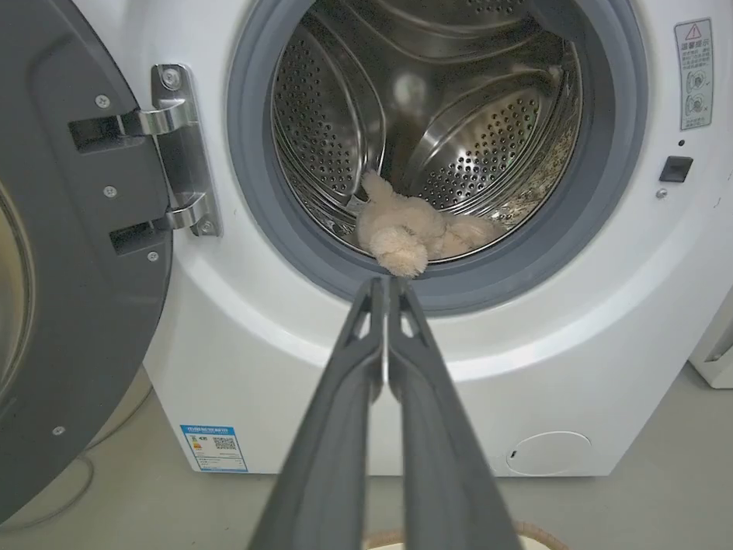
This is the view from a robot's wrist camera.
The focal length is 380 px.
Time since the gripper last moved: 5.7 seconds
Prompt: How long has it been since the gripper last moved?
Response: It has been 5.7 seconds since the gripper last moved.

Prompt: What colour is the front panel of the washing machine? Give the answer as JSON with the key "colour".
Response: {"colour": "white"}

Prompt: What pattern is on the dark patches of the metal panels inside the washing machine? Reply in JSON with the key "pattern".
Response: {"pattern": "small round holes"}

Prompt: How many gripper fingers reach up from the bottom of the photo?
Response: There are two gripper fingers.

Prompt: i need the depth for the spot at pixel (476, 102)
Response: 62.6cm

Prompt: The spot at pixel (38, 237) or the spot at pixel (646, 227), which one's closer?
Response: the spot at pixel (38, 237)

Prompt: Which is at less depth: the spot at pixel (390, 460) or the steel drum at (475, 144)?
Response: the spot at pixel (390, 460)

